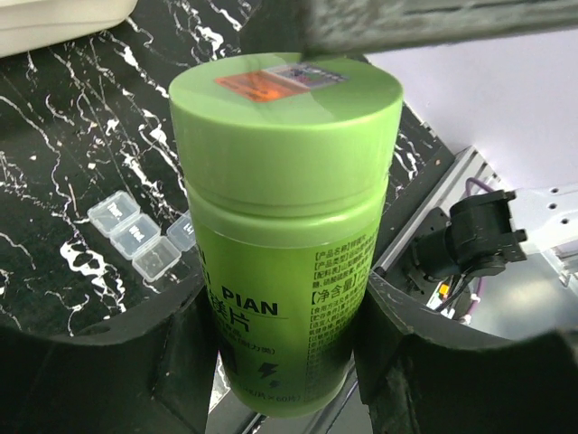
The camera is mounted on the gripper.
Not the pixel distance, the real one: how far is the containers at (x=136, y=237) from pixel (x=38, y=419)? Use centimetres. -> In the real scene, the containers at (x=136, y=237) and pixel (x=38, y=419) are separated by 30.0 centimetres, point to point.
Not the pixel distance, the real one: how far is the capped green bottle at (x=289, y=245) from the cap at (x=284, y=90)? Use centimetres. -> In the real scene, the capped green bottle at (x=289, y=245) and the cap at (x=284, y=90) are separated by 3.2 centimetres, point to point.
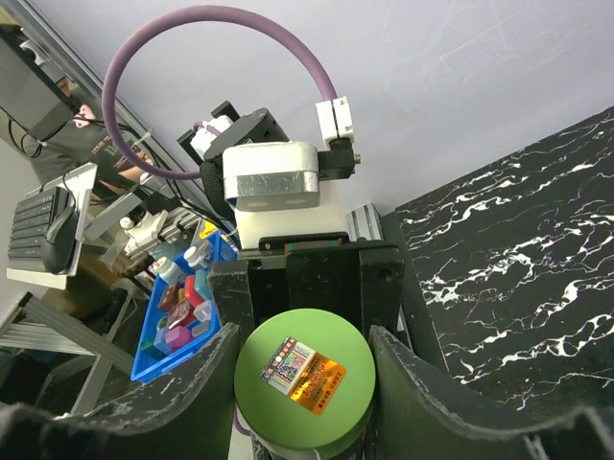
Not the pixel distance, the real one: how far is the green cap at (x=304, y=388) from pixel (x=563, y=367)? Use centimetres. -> In the real scene, the green cap at (x=304, y=388) and pixel (x=563, y=367) are separated by 40.9 centimetres, point to point.
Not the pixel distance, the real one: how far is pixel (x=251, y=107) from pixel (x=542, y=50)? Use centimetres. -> In the real scene, pixel (x=251, y=107) and pixel (x=542, y=50) are separated by 50.7 centimetres, point to point.
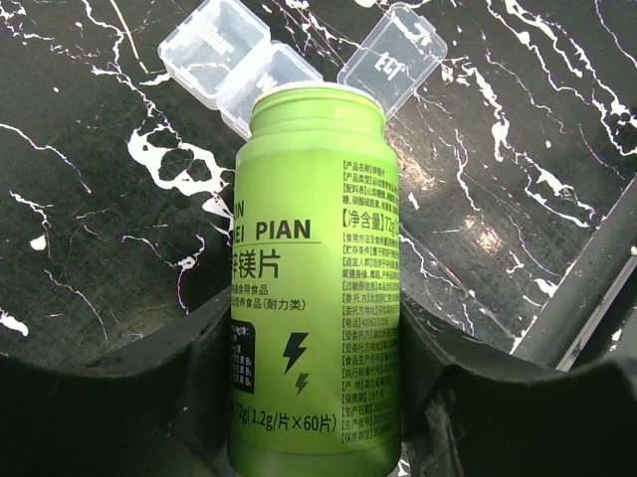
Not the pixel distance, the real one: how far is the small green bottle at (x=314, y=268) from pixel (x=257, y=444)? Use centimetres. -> In the real scene, the small green bottle at (x=314, y=268) and pixel (x=257, y=444) are separated by 4.4 centimetres, point to point.
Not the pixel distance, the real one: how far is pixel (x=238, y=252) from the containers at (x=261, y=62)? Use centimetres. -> In the real scene, pixel (x=238, y=252) and the containers at (x=261, y=62) are separated by 8.9 centimetres, point to point.
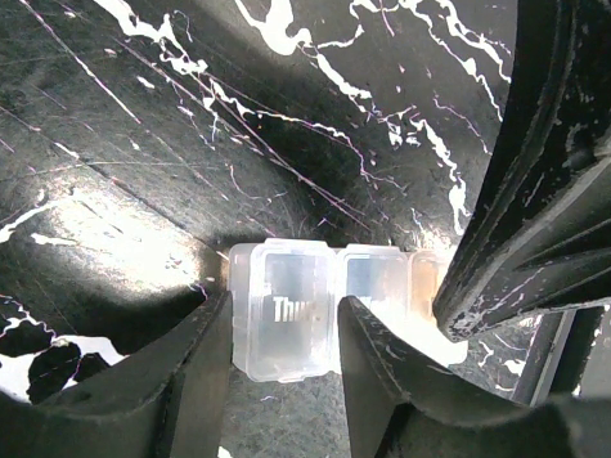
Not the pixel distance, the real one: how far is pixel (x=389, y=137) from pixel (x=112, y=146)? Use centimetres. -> In the real scene, pixel (x=389, y=137) and pixel (x=112, y=146) are separated by 10.1 centimetres, point to point.
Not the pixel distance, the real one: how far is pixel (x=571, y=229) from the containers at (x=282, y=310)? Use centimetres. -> In the real scene, pixel (x=571, y=229) and the containers at (x=282, y=310) are separated by 7.8 centimetres, point to point.
